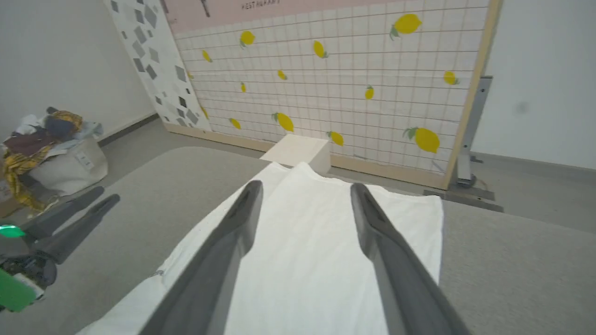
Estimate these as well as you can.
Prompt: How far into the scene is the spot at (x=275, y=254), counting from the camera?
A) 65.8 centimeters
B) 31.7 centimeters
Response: B

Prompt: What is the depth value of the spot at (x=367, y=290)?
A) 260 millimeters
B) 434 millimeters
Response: A

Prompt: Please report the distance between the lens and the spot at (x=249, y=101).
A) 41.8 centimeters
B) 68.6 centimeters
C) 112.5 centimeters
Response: C

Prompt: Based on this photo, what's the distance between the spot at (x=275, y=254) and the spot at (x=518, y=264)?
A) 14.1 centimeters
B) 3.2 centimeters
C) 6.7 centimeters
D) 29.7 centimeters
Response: D

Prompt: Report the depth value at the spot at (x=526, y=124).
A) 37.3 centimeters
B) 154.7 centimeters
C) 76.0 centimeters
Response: C

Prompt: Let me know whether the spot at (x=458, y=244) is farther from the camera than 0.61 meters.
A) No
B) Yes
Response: A

